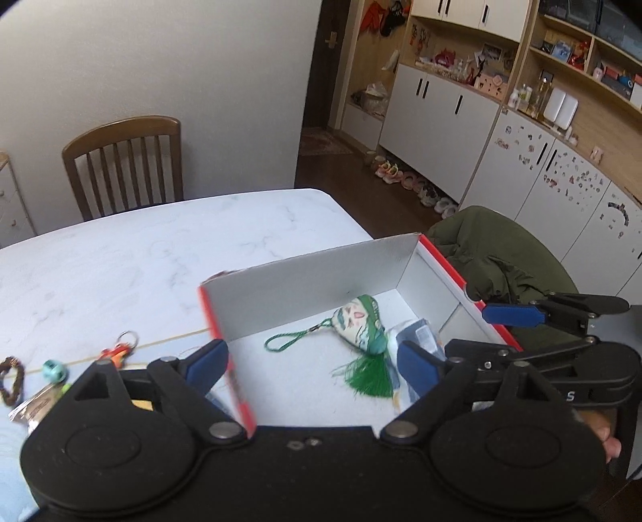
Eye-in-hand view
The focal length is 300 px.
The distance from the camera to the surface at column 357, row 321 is 34.7 centimetres.
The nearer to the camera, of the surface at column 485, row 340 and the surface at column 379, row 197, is the surface at column 485, row 340.
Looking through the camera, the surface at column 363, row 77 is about 244.2 centimetres away.
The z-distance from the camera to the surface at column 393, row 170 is 229.1 centimetres.
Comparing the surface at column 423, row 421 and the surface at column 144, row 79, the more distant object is the surface at column 144, row 79.
